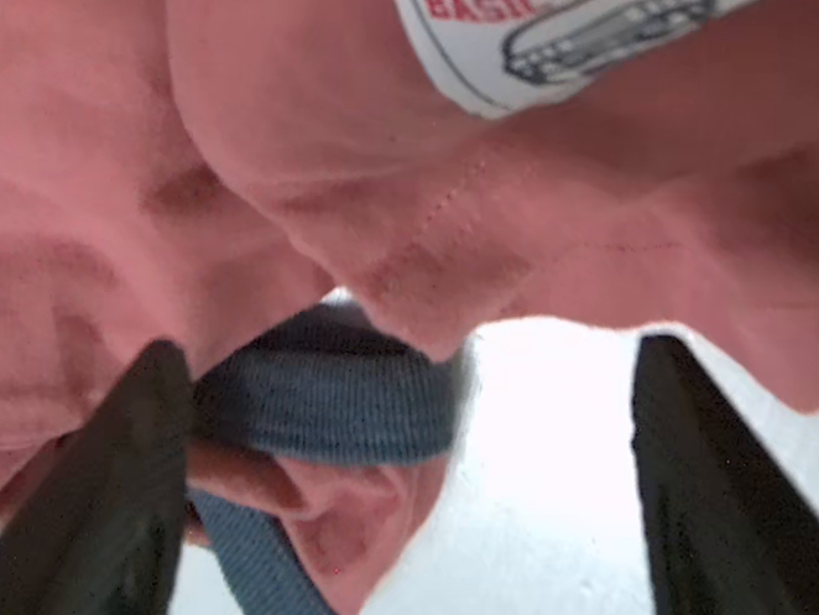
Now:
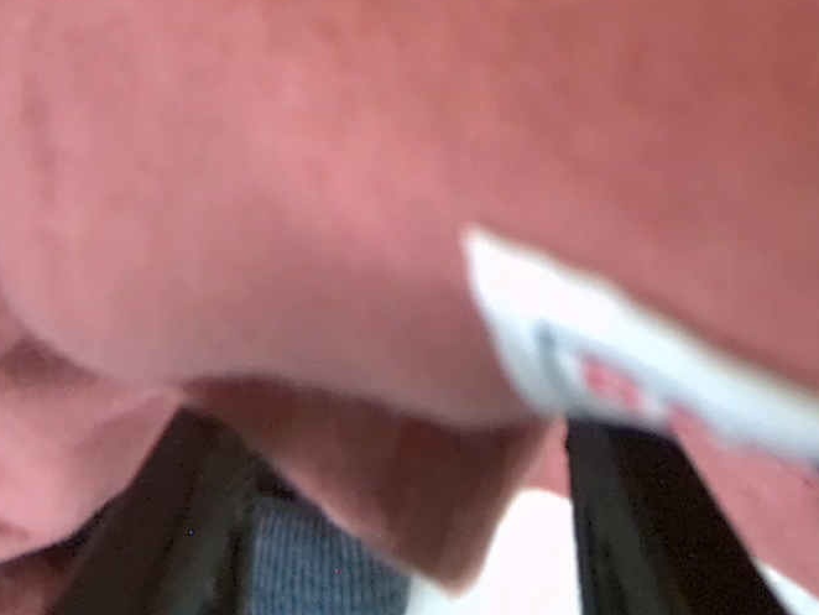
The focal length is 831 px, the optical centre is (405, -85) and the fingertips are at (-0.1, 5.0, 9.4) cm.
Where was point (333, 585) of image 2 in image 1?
[394, 407]
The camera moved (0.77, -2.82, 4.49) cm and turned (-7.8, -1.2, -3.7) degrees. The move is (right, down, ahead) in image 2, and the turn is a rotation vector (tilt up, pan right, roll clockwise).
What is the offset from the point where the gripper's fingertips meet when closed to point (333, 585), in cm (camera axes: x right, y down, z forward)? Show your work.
In image 1: (394, 407)
Lens distortion: small
With the camera's turn undone = (394, 407) rotated by (7.8, 1.2, 3.7) degrees = (385, 264)
Disparity in y = 264 - 585 = -321 px
Pixels from centre = 264 - (-85) = 349 px
Depth = (focal length · move down - pixels from centre · move ahead) / disparity = (831 · (-2.82) - 349 · 4.49) / (-321) = (-2343.42 - 1567.01) / (-321) = -3910.43 / (-321) = 12.2 cm
Right of the camera ≈ -1.1 cm
Down from the camera ≈ 9.3 cm
From the fingertips = (right, down, depth) - fingertips = (-1.1, 9.3, 12.2) - (-0.1, 5.0, 9.4) = (-1.0, 4.3, 2.8) cm
Would closing now pinch that exact spot? no
